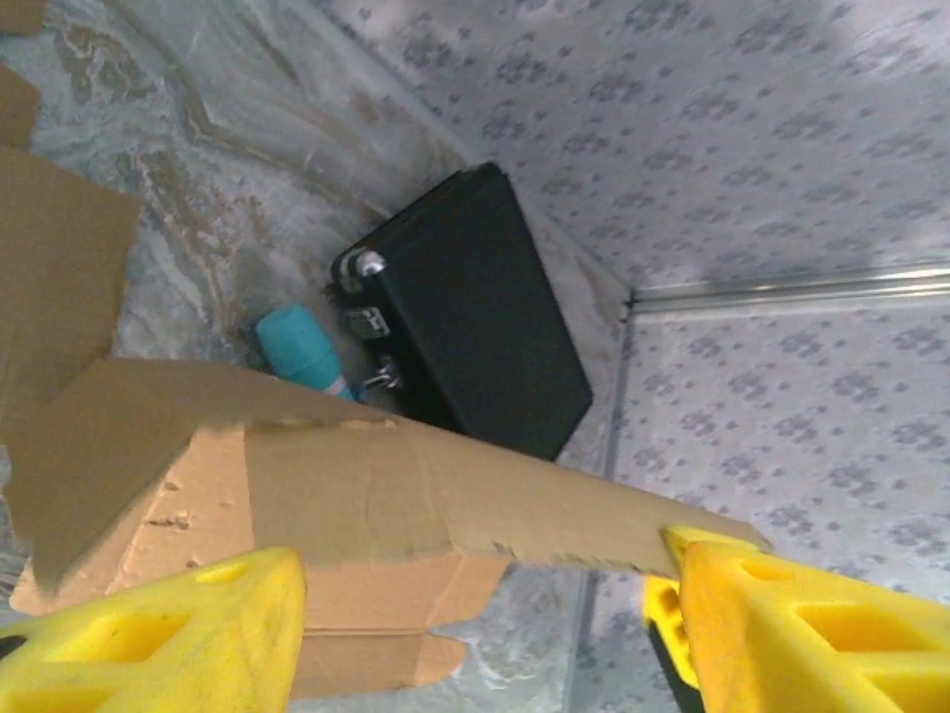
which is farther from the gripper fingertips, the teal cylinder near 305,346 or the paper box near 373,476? teal cylinder
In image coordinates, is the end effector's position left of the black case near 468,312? no
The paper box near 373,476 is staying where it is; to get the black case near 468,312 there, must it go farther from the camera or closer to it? closer
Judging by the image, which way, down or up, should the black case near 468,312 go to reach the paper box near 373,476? down
